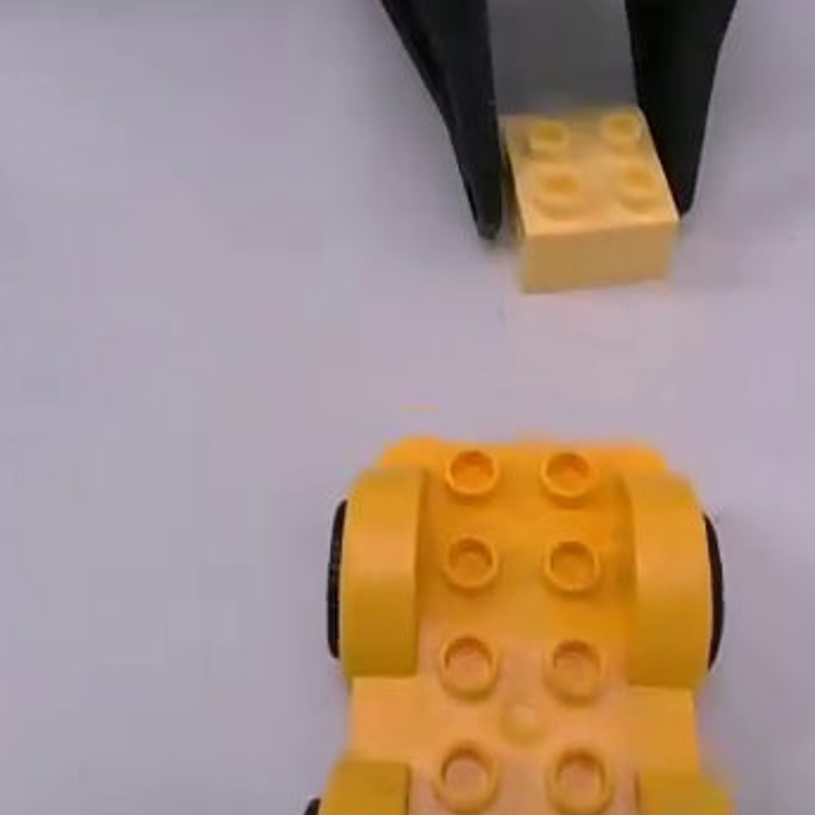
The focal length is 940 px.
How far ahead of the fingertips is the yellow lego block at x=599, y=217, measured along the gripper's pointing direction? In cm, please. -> 11.7 centimetres
